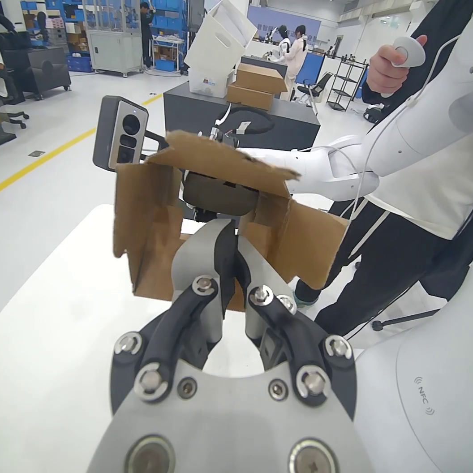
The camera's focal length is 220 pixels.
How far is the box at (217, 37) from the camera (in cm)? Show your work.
Real span ≈ 20.7 cm
Edge pixels: (199, 28), (244, 52)
Span in the image = sqrt((244 - 199)^2 + (52 - 28)^2) = 51 px
Depth = focal length * real span / span in the image = 220 * 20.7 / 51 = 89.3 cm
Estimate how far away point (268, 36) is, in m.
5.210
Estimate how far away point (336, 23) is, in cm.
562.5
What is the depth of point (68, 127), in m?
2.553
